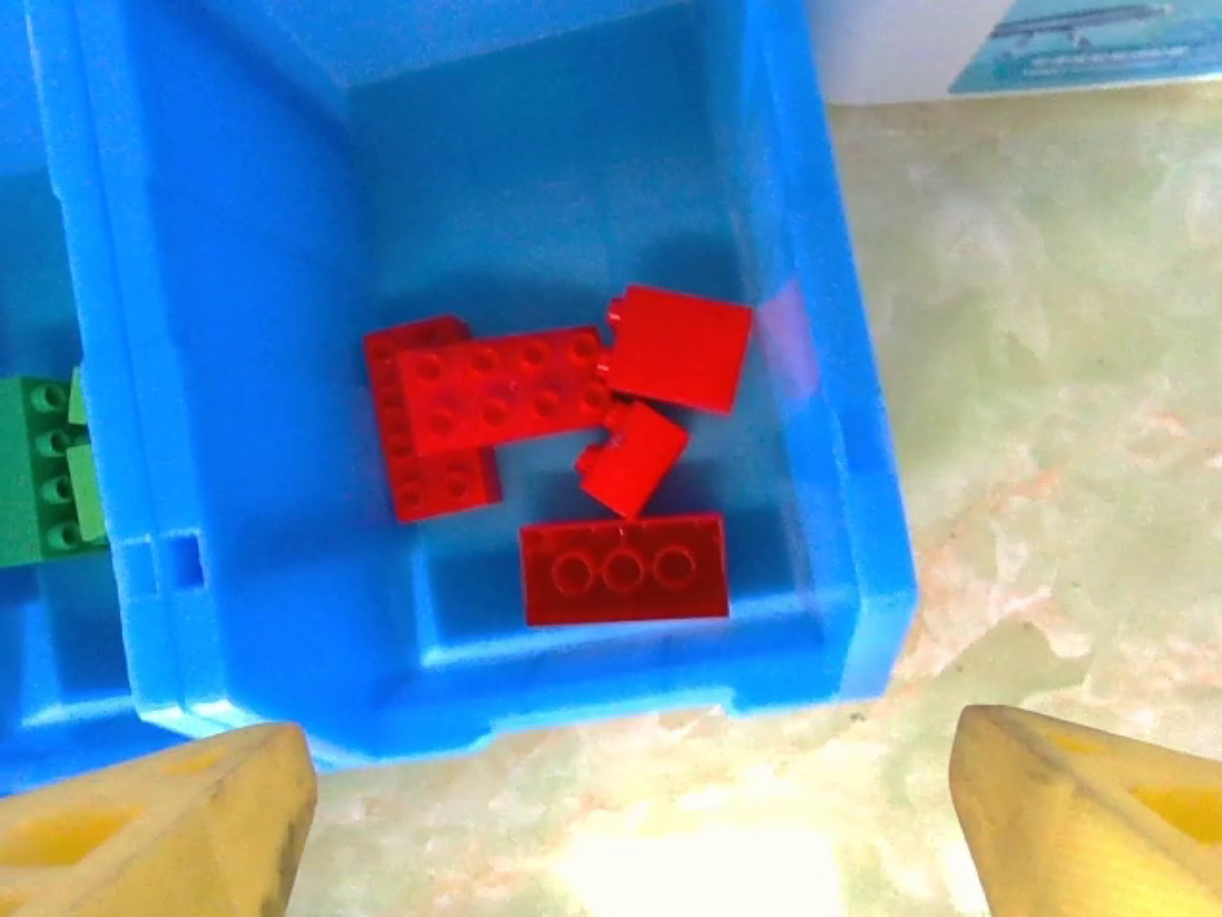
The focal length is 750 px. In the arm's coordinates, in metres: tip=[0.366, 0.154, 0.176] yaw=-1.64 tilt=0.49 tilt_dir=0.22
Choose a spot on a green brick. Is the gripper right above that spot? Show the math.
Green brick: pixel (41, 530)
Spot straight below the gripper: (694, 592)
Error right in the image ≈ -0.217 m
Error up in the image ≈ 0.023 m
Image right, in the arm's axes = (cos(yaw), sin(yaw)) = (cos(-1.64), sin(-1.64)) = (-0.069, -0.998)
Image up, in the arm's axes = (-sin(yaw), cos(yaw)) = (0.998, -0.069)
Move = error right · image right + error up · image up = -0.217 · (-0.069, -0.998) + 0.023 · (0.998, -0.069) = (0.038, 0.215) m
Target = tip + move = (0.366, 0.154) + (0.038, 0.215) = (0.404, 0.369) m
Distance to move = √(0.038² + 0.215²) = 0.218 m
Lined up (within 0.02 m)? 0.218 ≥ 0.02, so no
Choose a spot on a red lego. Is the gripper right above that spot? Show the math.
Red lego: pixel (646, 568)
Spot straight below the gripper: (694, 592)
Error right in the image ≈ -0.015 m
Error up in the image ≈ 0.008 m
Image right, in the arm's axes = (cos(yaw), sin(yaw)) = (cos(-1.64), sin(-1.64)) = (-0.069, -0.998)
Image up, in the arm's axes = (-sin(yaw), cos(yaw)) = (0.998, -0.069)
Move = error right · image right + error up · image up = -0.015 · (-0.069, -0.998) + 0.008 · (0.998, -0.069) = (0.009, 0.014) m
Target = tip + move = (0.366, 0.154) + (0.009, 0.014) = (0.375, 0.168) m
Distance to move = √(0.009² + 0.014²) = 0.017 m
Lined up (within 0.02 m)? 0.017 < 0.02, so yes
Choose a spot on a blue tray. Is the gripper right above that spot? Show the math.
Blue tray: pixel (302, 176)
Spot straight below the gripper: (694, 592)
Error right in the image ≈ -0.115 m
Error up in the image ≈ 0.130 m
Image right, in the arm's axes = (cos(yaw), sin(yaw)) = (cos(-1.64), sin(-1.64)) = (-0.069, -0.998)
Image up, in the arm's axes = (-sin(yaw), cos(yaw)) = (0.998, -0.069)
Move = error right · image right + error up · image up = -0.115 · (-0.069, -0.998) + 0.130 · (0.998, -0.069) = (0.138, 0.106) m
Target = tip + move = (0.366, 0.154) + (0.138, 0.106) = (0.504, 0.260) m
Distance to move = √(0.138² + 0.106²) = 0.174 m
Lined up (within 0.02 m)? 0.174 ≥ 0.02, so no
